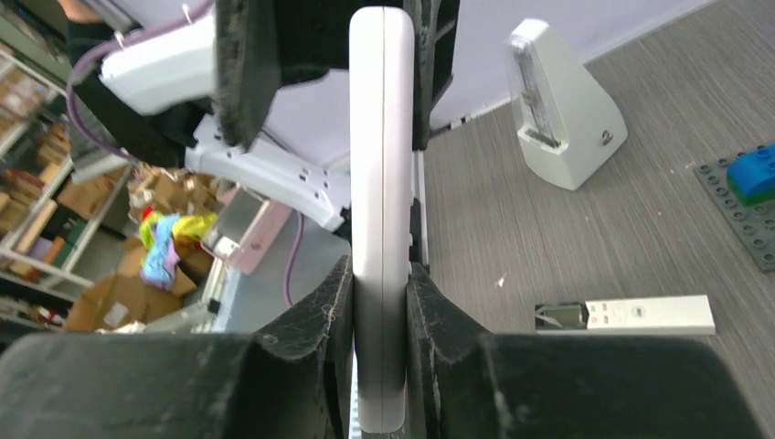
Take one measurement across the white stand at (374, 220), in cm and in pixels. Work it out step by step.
Physical span ≈ 1.6 cm
Edges: (352, 220), (408, 220)
Span in the image = 408 - 352 = 56 px
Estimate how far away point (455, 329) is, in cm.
8.1
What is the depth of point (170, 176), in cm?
295.6
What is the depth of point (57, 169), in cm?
319.0
